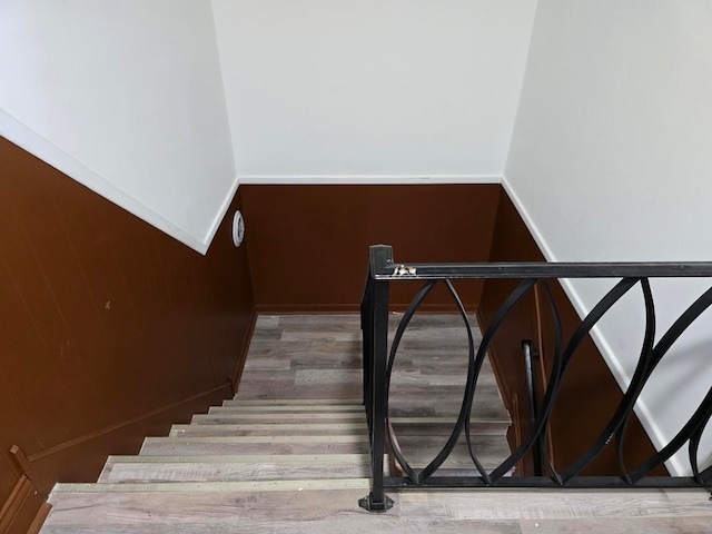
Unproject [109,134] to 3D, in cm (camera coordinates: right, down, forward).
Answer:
(-82, -44, 154)

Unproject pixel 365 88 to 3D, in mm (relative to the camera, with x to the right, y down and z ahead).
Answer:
(58, -1091, 2828)

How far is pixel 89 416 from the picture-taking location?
1.46 meters

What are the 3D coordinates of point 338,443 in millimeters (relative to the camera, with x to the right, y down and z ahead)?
(-66, 672, 1764)

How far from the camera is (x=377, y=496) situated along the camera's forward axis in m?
1.25

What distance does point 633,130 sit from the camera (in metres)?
1.66

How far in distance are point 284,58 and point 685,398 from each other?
8.29 ft

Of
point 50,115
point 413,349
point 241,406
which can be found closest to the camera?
point 50,115

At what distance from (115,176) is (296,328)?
2256mm

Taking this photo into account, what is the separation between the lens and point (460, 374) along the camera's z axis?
3.28 m

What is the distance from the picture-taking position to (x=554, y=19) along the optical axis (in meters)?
2.33

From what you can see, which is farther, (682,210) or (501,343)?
(501,343)

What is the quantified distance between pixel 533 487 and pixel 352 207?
7.60ft

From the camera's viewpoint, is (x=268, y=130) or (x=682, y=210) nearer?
(x=682, y=210)

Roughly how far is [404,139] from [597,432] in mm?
2008

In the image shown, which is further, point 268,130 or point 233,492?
point 268,130

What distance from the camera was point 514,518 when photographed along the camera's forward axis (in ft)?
4.16

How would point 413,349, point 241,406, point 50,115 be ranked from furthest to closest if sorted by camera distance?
1. point 413,349
2. point 241,406
3. point 50,115

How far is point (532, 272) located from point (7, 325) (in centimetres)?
122

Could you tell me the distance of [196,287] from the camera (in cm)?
235

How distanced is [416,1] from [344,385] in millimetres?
2411

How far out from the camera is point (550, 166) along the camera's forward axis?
2.38m

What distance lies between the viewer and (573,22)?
2.12m
